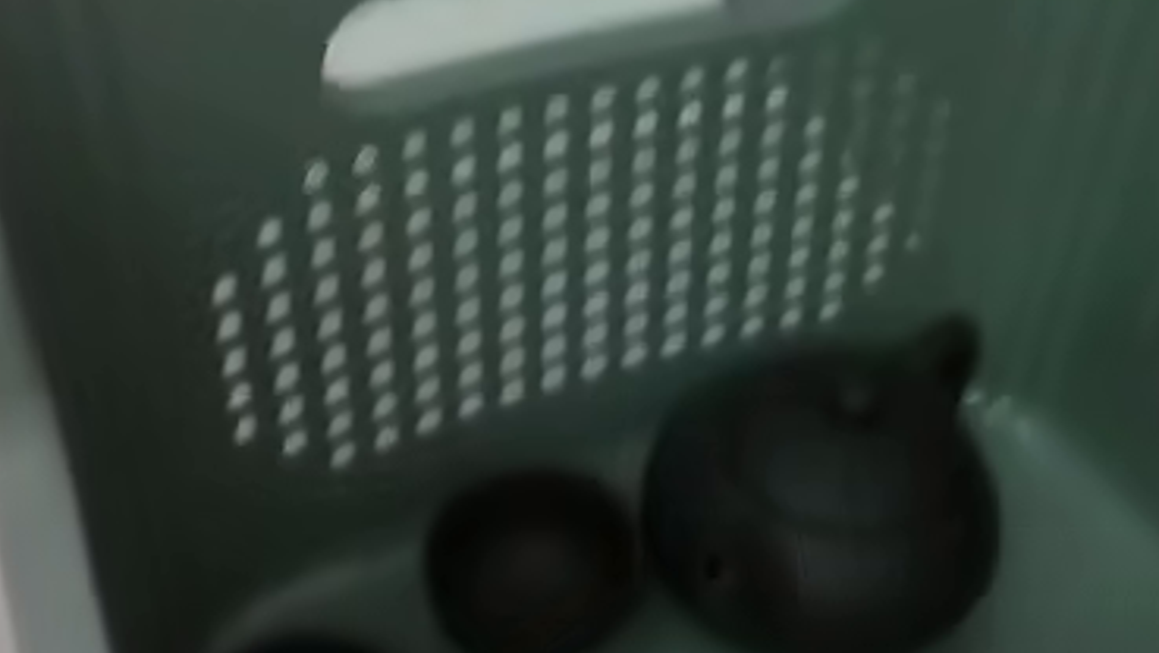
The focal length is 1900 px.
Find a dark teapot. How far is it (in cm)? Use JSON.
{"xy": [824, 503], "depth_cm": 40.0}
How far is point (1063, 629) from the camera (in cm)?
43.8
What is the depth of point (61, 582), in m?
0.248
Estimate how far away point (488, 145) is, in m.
0.382
